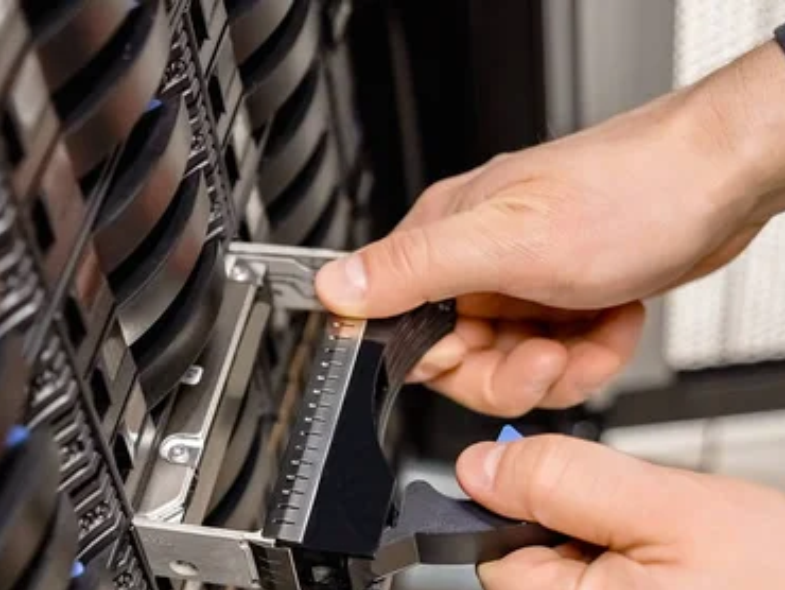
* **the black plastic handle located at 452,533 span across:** 0.8 inches
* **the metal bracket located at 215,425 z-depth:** 25.6 inches
